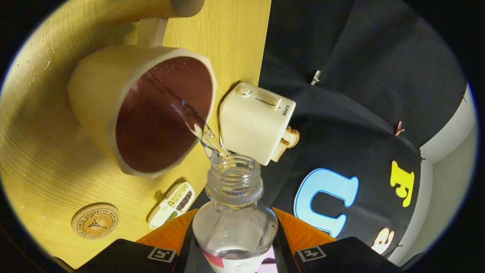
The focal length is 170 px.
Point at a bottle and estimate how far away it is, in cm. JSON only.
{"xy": [235, 215], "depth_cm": 9.8}
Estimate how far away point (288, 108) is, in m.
0.37
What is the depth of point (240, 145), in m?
0.46
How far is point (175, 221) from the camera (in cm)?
11.1
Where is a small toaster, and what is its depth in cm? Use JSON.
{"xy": [255, 124], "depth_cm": 36.1}
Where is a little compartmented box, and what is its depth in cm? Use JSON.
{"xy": [172, 203], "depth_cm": 33.4}
